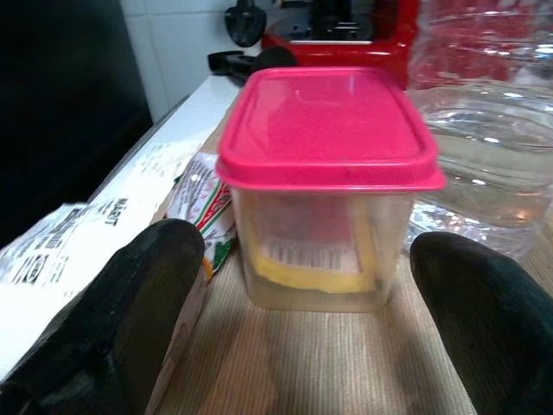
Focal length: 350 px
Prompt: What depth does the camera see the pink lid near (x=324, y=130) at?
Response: 0.113 metres.

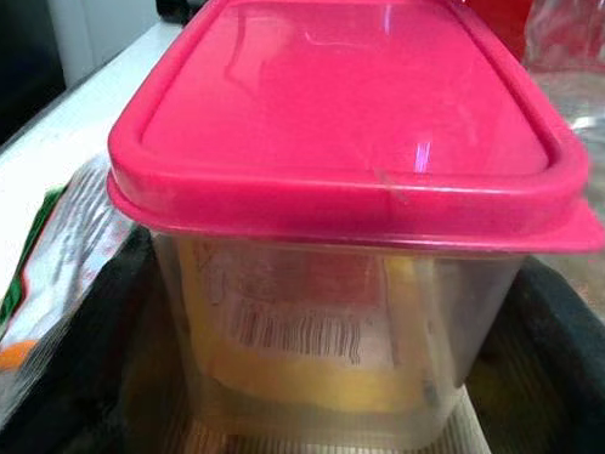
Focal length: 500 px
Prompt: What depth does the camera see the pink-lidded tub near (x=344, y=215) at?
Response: 0.055 metres.

